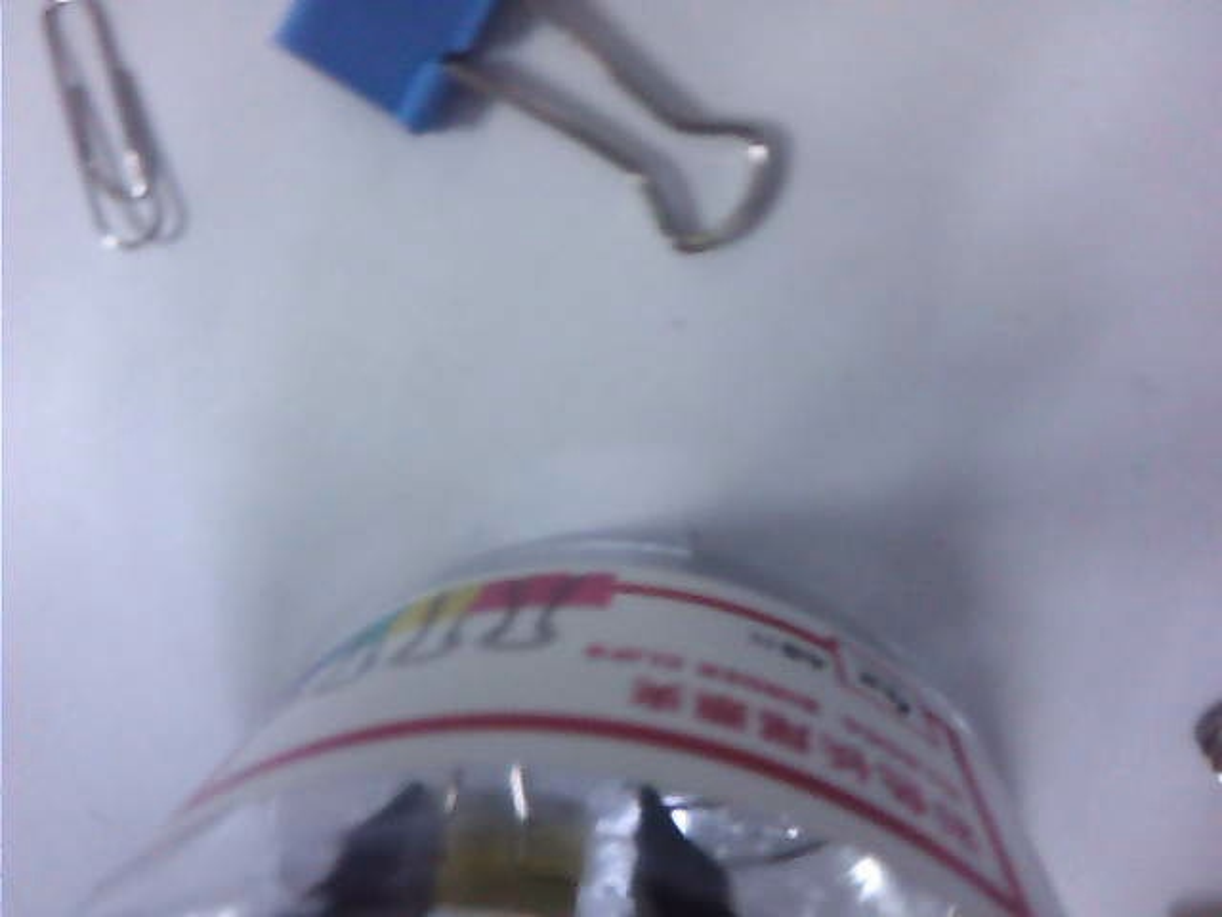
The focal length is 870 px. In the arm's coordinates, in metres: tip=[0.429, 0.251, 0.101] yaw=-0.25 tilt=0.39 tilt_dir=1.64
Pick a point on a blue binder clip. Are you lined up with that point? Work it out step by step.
Blue binder clip: at (401, 52)
Spot straight below the gripper: (566, 732)
Gap right in the picture ≈ -0.014 m
Gap up in the picture ≈ 0.077 m
Picture right, in the arm's axes = (cos(yaw), sin(yaw)) = (cos(-0.25), sin(-0.25)) = (0.969, -0.247)
Picture up, in the arm's axes = (-sin(yaw), cos(yaw)) = (0.247, 0.969)
Move = gap right × picture right + gap up × picture up = -0.014 × (0.969, -0.247) + 0.077 × (0.247, 0.969) = (0.005, 0.078) m
Goal = tip + move = (0.429, 0.251) + (0.005, 0.078) = (0.434, 0.329) m
Length of the move = √(0.005² + 0.078²) = 0.078 m
Lined up (within 0.02 m)? 0.078 ≥ 0.02, so no
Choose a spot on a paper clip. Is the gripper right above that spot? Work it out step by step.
Paper clip: at (117, 161)
Spot straight below the gripper: (566, 732)
Gap right in the picture ≈ -0.052 m
Gap up in the picture ≈ 0.068 m
Picture right, in the arm's axes = (cos(yaw), sin(yaw)) = (cos(-0.25), sin(-0.25)) = (0.969, -0.247)
Picture up, in the arm's axes = (-sin(yaw), cos(yaw)) = (0.247, 0.969)
Move = gap right × picture right + gap up × picture up = -0.052 × (0.969, -0.247) + 0.068 × (0.247, 0.969) = (-0.034, 0.079) m
Goal = tip + move = (0.429, 0.251) + (-0.034, 0.079) = (0.395, 0.330) m
Length of the move = √((-0.034)² + 0.079²) = 0.086 m
Lined up (within 0.02 m)? 0.086 ≥ 0.02, so no
